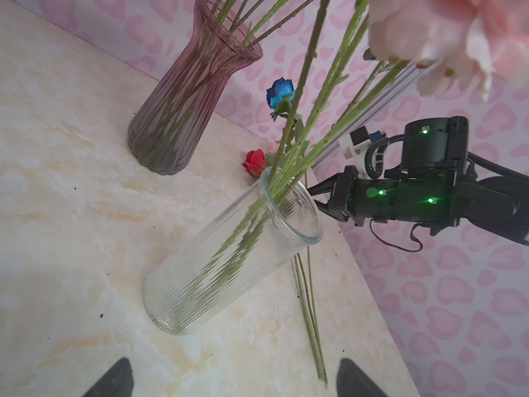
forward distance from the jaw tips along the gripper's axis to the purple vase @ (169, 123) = 317 mm
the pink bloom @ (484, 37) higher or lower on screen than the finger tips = higher
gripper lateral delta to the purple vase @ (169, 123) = left 82 mm
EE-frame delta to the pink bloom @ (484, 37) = right 88 mm / up 103 mm / forward 44 mm
